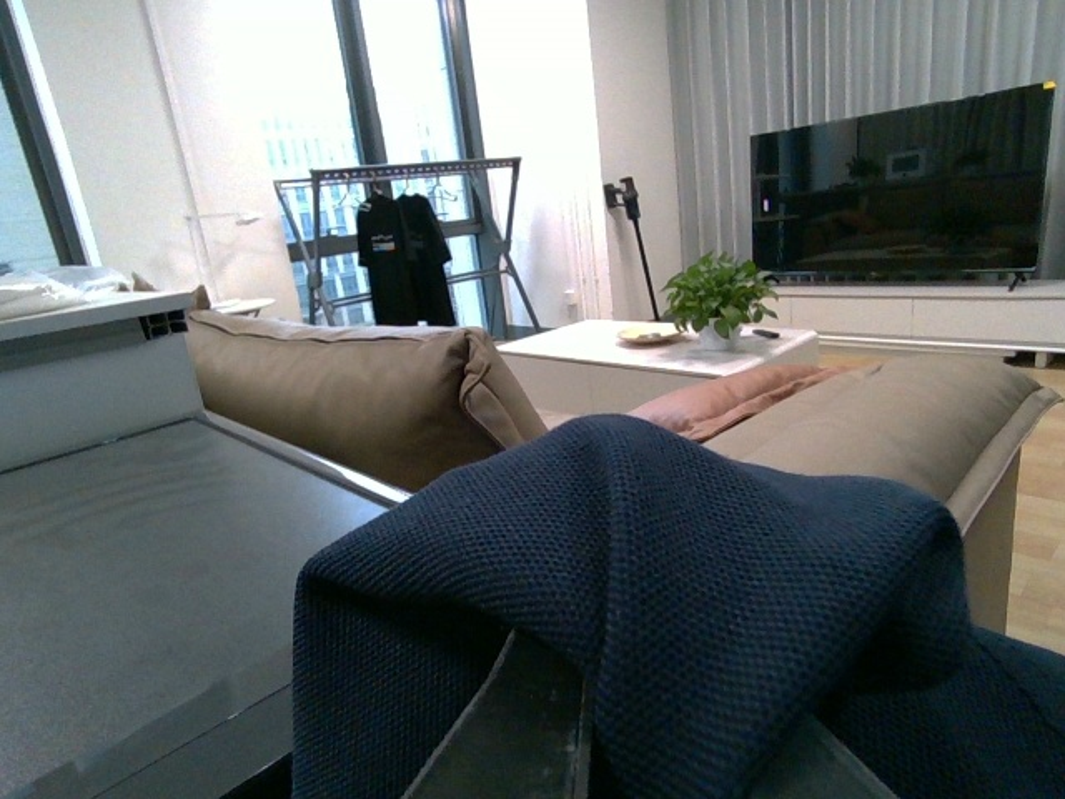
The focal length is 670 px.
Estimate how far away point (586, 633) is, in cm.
7.0
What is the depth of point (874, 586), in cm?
6.7
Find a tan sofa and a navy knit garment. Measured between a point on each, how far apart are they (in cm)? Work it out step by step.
Tan sofa: at (366, 383), depth ≈ 73.6 cm
Navy knit garment: at (698, 585), depth ≈ 6.7 cm
Difference in the image plane ≈ 20.4 cm
Depth difference = 73.6 - 6.7 = 66.9 cm
Distance = √(difference in the image plane² + depth difference²) = √(20.4² + 66.9²) = 69.9 cm
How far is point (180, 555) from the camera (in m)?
0.342
